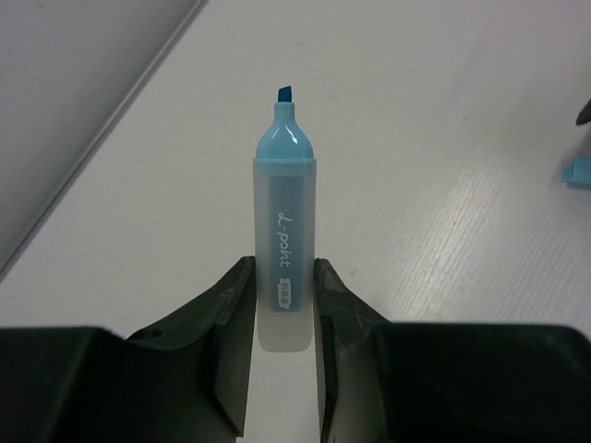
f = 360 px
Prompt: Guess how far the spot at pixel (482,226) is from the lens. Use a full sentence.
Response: Judging by eye, the spot at pixel (482,226) is 33 cm from the camera.

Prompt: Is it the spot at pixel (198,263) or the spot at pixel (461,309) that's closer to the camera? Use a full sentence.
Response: In the comparison between the spot at pixel (198,263) and the spot at pixel (461,309), the closer to the camera is the spot at pixel (461,309).

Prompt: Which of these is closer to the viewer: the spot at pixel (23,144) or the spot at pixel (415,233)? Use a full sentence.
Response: Of the spot at pixel (23,144) and the spot at pixel (415,233), the one in front from the camera's view is the spot at pixel (415,233).

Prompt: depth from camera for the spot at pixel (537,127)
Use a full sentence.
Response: The camera is separated from the spot at pixel (537,127) by 35 cm.

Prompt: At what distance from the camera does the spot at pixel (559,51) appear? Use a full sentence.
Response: The spot at pixel (559,51) has a depth from the camera of 37 cm.

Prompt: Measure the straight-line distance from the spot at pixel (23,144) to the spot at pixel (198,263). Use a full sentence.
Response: The straight-line distance between the spot at pixel (23,144) and the spot at pixel (198,263) is 35 cm.

